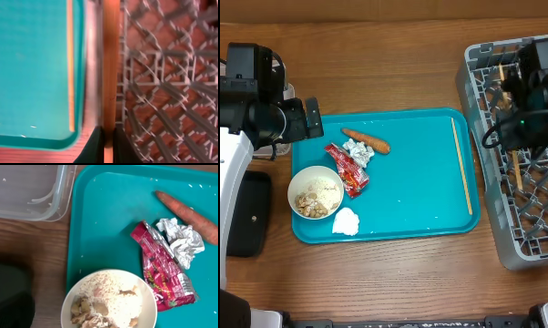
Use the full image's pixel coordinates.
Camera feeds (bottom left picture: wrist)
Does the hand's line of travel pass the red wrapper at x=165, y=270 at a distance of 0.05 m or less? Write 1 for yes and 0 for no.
0
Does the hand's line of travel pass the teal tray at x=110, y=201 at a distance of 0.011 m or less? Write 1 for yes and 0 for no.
0
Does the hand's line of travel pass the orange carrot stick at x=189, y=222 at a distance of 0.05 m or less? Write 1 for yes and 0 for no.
0
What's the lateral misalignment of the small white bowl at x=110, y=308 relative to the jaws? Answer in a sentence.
The left/right displacement of the small white bowl at x=110, y=308 relative to the tool tip is 1.0 in left.
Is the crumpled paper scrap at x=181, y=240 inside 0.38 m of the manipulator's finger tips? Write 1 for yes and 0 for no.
1
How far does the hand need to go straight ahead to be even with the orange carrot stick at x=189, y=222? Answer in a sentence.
The forward offset of the orange carrot stick at x=189, y=222 from the gripper's fingertips along the tool axis is 7.4 in.
